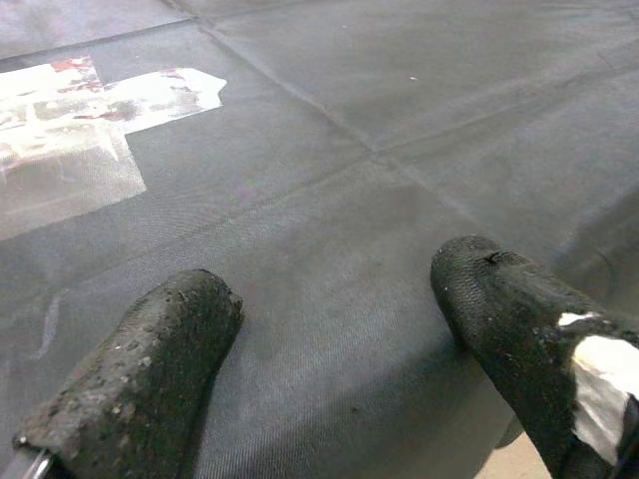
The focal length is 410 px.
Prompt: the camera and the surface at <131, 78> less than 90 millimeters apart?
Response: no

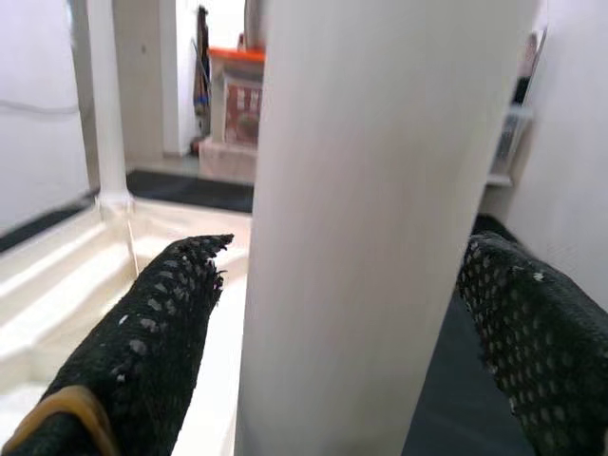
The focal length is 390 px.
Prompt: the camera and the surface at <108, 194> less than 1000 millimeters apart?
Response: yes

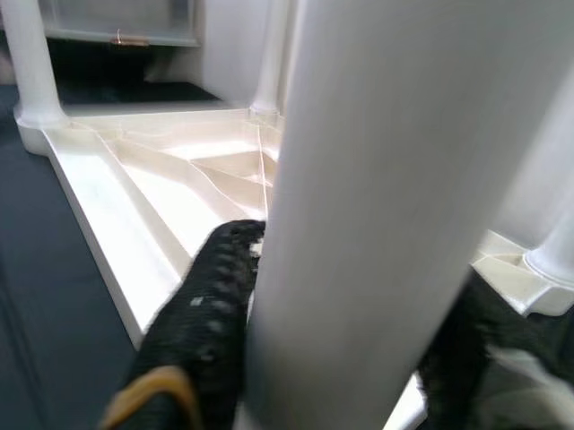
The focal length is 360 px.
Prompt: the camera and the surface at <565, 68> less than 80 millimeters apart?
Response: yes

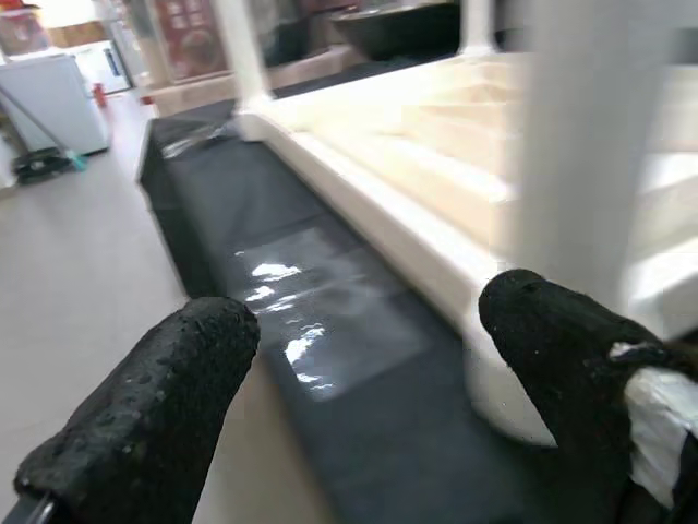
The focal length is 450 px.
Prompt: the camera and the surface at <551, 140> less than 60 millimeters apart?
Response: no

